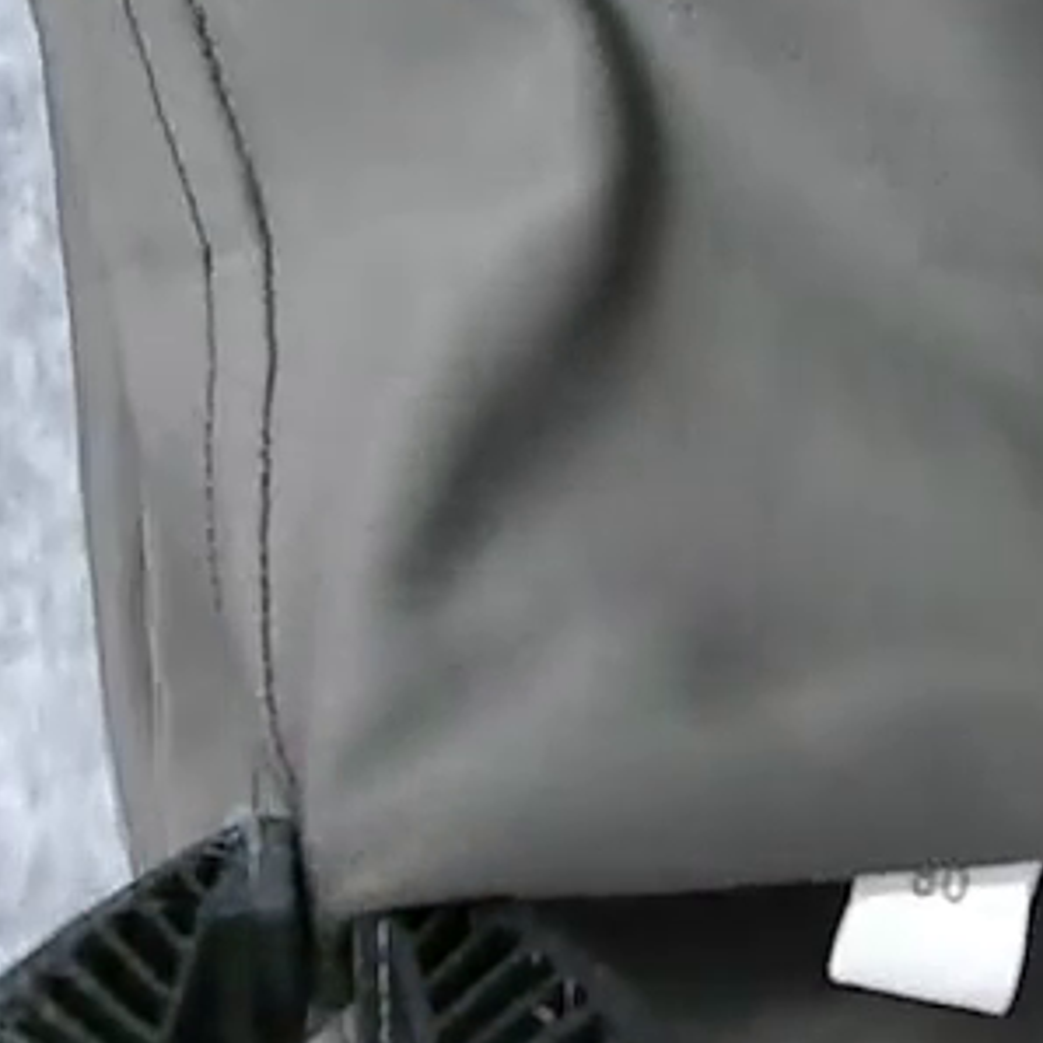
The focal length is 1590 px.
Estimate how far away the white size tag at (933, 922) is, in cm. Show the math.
Physical span ≈ 1.5 cm
Edges: (847, 906), (1026, 941)
Span in the image = √((1026 - 847)² + (941 - 906)²) = 182 px
Distance from the camera = focal length × physical span / span in the image = 1590 × 1.5 / 182 = 13.1 cm
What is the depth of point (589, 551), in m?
0.133
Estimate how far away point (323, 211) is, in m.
0.141
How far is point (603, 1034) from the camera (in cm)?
10.2
